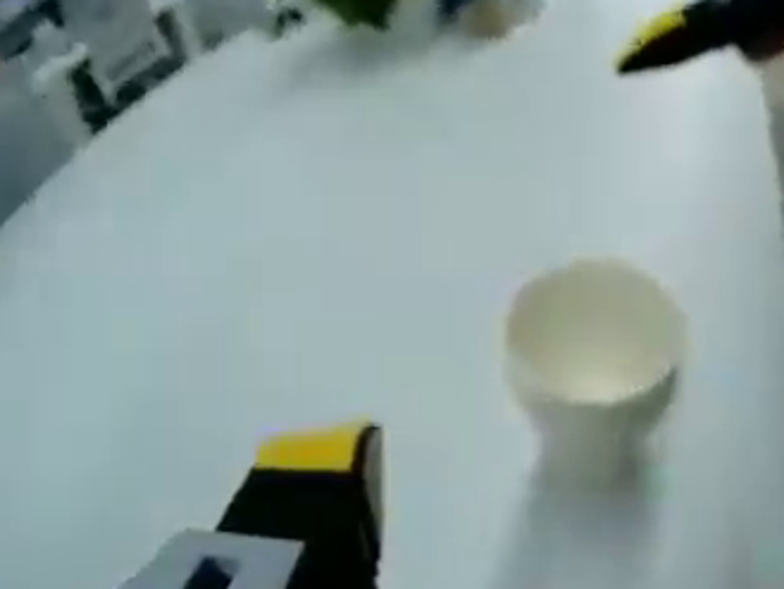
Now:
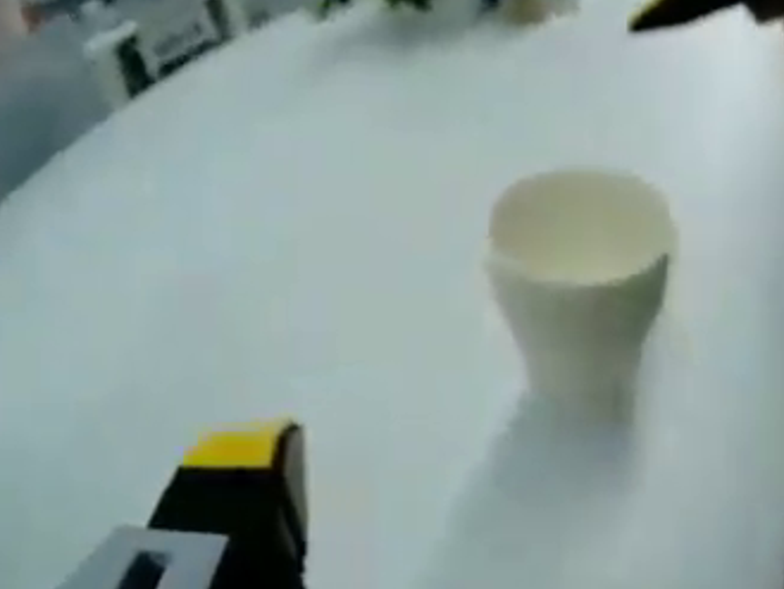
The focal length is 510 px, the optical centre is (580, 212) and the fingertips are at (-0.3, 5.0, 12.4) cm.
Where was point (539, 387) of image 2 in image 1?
[555, 462]
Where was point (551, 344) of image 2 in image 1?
[571, 437]
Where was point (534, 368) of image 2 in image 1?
[551, 446]
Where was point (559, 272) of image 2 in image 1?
[577, 380]
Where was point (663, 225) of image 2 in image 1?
[672, 321]
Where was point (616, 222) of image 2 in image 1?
[625, 322]
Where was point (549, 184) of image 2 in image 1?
[560, 283]
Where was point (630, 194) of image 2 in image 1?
[637, 292]
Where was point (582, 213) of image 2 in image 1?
[593, 313]
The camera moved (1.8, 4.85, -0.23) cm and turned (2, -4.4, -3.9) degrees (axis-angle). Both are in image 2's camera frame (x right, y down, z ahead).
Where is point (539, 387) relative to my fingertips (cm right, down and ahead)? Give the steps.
Match in image 1: (555, 462)
Lens distortion: too large to triangulate
Depth ≈ 25.4 cm
Right of the camera ≈ -2.1 cm
Down from the camera ≈ 9.1 cm
Offset = (right, down, depth) - fingertips = (-2.1, 9.1, 25.4) - (-0.3, 5.0, 12.4) = (-1.8, 4.1, 13.0) cm
If I closed now, would that point be between the fingertips? no
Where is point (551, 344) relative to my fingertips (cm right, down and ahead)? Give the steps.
Match in image 1: (571, 437)
Lens distortion: too large to triangulate
Depth ≈ 19.8 cm
Right of the camera = (x - centre x) * depth / focal length = (551 - 580) * 19.8 / 510 = -1.1 cm
Down from the camera = (y - centre y) * depth / focal length = (344 - 212) * 19.8 / 510 = 5.1 cm
Offset = (right, down, depth) - fingertips = (-1.1, 5.1, 19.8) - (-0.3, 5.0, 12.4) = (-0.8, 0.1, 7.4) cm
If I closed now, would that point be between the fingertips? no
